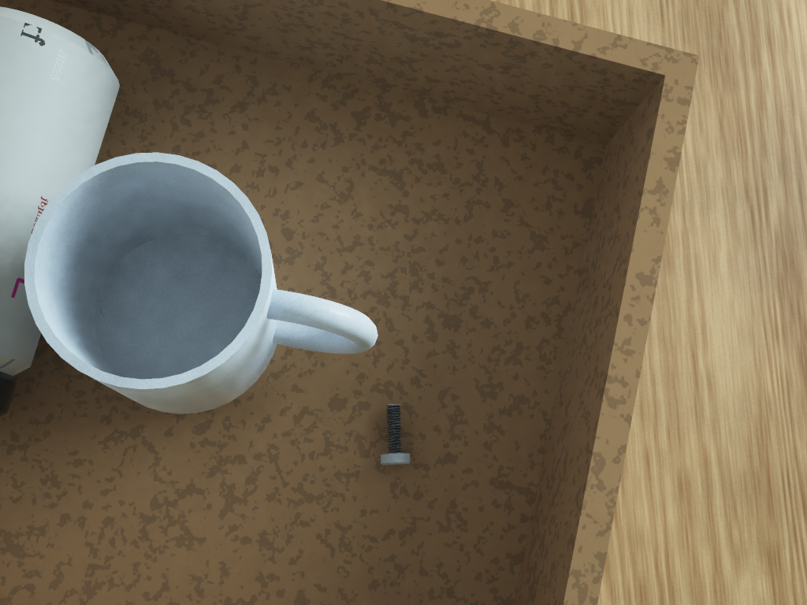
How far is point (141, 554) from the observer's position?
37.3cm

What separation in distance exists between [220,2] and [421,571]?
0.757 ft

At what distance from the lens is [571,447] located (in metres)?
0.35

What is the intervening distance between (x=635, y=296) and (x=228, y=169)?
0.569 ft

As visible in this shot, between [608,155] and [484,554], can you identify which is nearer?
[484,554]

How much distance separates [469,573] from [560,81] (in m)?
0.19

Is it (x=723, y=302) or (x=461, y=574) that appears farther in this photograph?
(x=723, y=302)

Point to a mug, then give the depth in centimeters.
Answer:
[169, 285], 39.0 centimeters

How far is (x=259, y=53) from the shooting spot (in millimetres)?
414

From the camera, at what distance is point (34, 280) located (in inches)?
11.77

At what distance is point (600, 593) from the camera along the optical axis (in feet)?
1.28

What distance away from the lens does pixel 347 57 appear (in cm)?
39.8

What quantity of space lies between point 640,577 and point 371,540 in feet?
0.35

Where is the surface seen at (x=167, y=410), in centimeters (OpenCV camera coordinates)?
(-8.9, 4.1, 37.4)

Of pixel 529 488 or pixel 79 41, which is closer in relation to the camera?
pixel 79 41

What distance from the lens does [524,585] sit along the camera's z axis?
0.37 m

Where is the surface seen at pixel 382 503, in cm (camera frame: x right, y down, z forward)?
(-0.8, 7.8, 38.5)

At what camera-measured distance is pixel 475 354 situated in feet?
1.31
